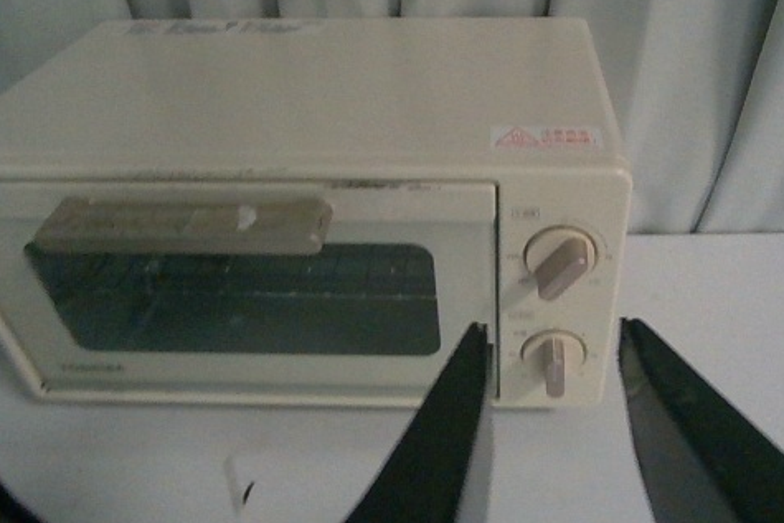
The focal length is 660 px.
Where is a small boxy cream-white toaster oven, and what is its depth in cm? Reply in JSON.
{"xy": [207, 212], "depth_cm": 30.4}
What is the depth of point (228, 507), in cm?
38.0
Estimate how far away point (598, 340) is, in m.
0.365
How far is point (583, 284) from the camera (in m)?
0.340
